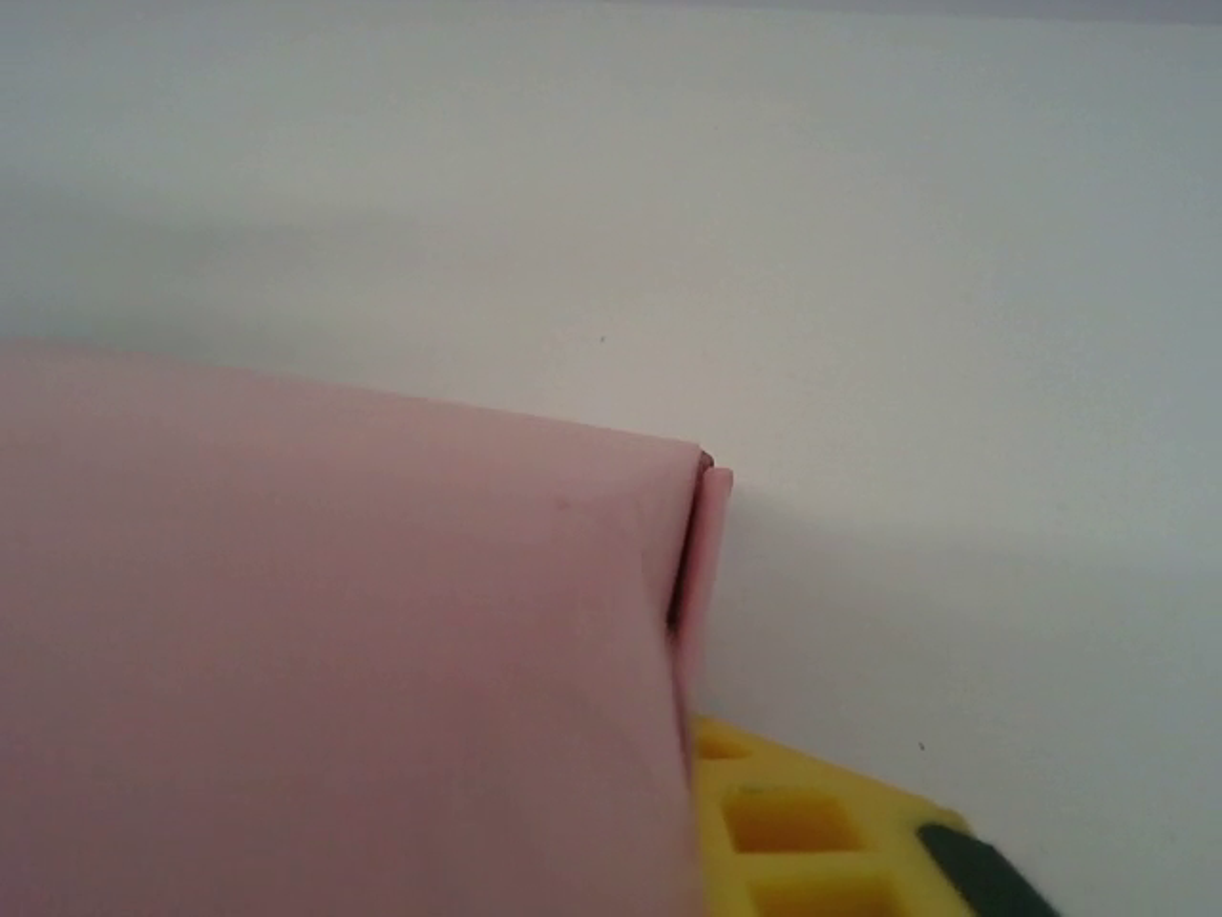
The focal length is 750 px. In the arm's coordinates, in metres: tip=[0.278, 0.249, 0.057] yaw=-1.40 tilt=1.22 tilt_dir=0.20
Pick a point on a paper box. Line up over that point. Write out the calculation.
Paper box: pixel (327, 652)
Going straight down, the gripper lands at: (639, 854)
Gap right in the image ~ -0.053 m
Gap up in the image ~ 0.027 m
Image right, in the arm's axes = (cos(yaw), sin(yaw)) = (cos(-1.40), sin(-1.40)) = (0.170, -0.985)
Image up, in the arm's axes = (-sin(yaw), cos(yaw)) = (0.985, 0.170)
Move = gap right * image right + gap up * image up = -0.053 * (0.170, -0.985) + 0.027 * (0.985, 0.170) = (0.018, 0.057) m
Target = tip + move = (0.278, 0.249) + (0.018, 0.057) = (0.296, 0.306) m
Length of the move = sqrt(0.018**2 + 0.057**2) = 0.060 m
Already lined up (within 0.02 m)? 0.060 >= 0.02, so no
